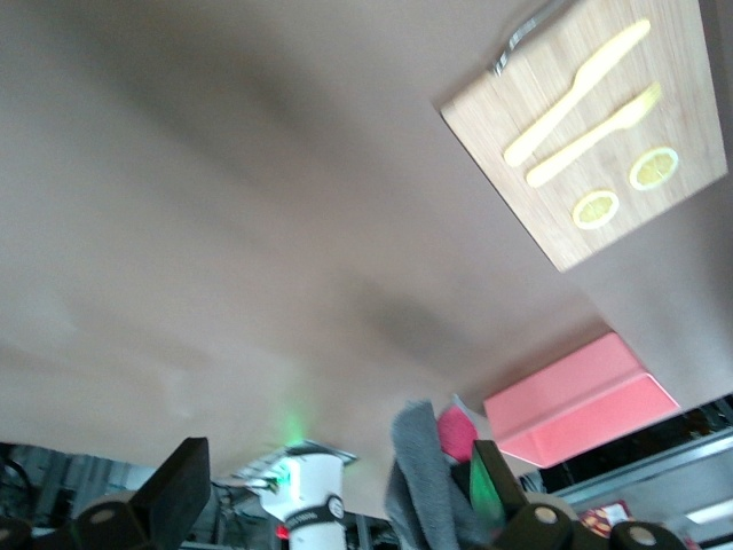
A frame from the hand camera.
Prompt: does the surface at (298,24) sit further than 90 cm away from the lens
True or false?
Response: False.

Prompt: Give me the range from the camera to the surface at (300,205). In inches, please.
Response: Looks like 20.3 in.

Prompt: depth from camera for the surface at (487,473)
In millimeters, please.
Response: 127 mm from the camera.

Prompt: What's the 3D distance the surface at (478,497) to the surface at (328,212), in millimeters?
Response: It comes to 426 mm.

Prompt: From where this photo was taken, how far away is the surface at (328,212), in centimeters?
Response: Looks like 53.0 cm.

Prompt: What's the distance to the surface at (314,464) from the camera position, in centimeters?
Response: Estimated at 99.1 cm.

